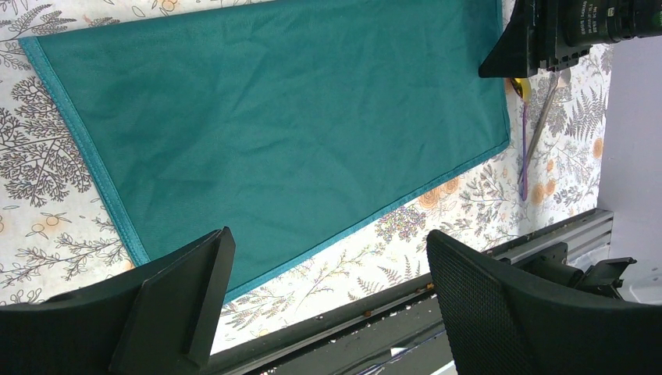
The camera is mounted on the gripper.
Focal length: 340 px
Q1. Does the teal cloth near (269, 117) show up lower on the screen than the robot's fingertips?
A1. no

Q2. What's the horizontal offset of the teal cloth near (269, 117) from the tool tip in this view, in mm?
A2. 54 left

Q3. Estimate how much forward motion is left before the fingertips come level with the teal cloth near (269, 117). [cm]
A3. 16.2

